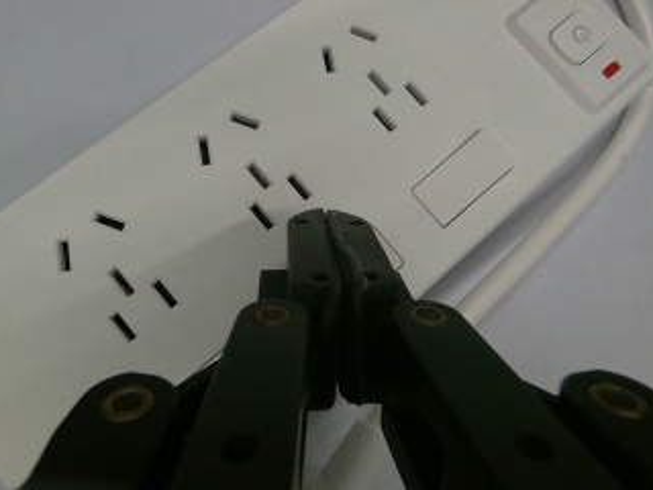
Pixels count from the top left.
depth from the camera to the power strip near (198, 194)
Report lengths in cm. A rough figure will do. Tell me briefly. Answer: Estimated at 11 centimeters.
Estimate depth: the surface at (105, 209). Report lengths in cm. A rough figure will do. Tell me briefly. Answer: Maybe 11 centimeters.
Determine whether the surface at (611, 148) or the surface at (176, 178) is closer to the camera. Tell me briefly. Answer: The surface at (176, 178), I think.
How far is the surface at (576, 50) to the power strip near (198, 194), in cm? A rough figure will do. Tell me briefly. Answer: 12 centimeters
